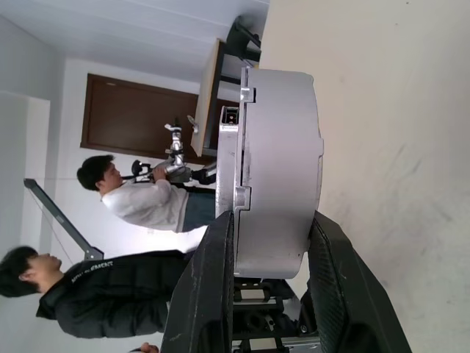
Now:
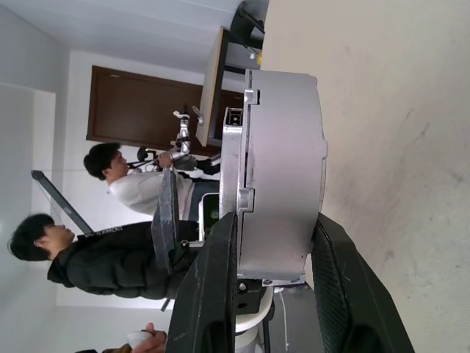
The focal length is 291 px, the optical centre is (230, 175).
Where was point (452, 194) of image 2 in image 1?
[443, 232]
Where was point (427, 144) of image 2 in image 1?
[419, 181]
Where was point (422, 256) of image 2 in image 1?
[415, 289]
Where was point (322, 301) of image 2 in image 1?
on the gripper
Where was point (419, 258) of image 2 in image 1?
[413, 291]
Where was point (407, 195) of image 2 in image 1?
[401, 229]
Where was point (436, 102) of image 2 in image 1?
[427, 142]
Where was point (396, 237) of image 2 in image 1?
[390, 268]
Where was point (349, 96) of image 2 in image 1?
[344, 125]
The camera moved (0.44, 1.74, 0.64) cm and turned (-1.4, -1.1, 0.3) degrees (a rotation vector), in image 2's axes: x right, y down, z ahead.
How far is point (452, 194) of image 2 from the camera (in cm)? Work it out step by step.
Match in image 1: (443, 232)
Lens distortion: small
With the camera's turn undone = (443, 232) rotated by (1.4, 1.1, -0.3) degrees = (451, 224)
Parallax in y = 224 - 194 = 30 px
Pixels from centre = 224 - 175 = 49 px
Depth = (focal length × move down - pixels from centre × move ahead) / parallax = (291 × 1.74 - 49 × 0.64) / 30 = (506.34 - 31.36) / 30 = 474.98 / 30 = 15.8 cm
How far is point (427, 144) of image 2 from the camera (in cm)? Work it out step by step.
Match in image 1: (419, 181)
Lens distortion: small
With the camera's turn undone = (419, 181) rotated by (1.4, 1.1, -0.3) degrees = (427, 173)
Parallax in y = 173 - 144 = 29 px
Pixels from centre = 173 - 175 = -2 px
Depth = (focal length × move down - pixels from centre × move ahead) / parallax = (291 × 1.74 - (-2) × 0.64) / 29 = (506.34 - (-1.28)) / 29 = 507.62 / 29 = 17.5 cm
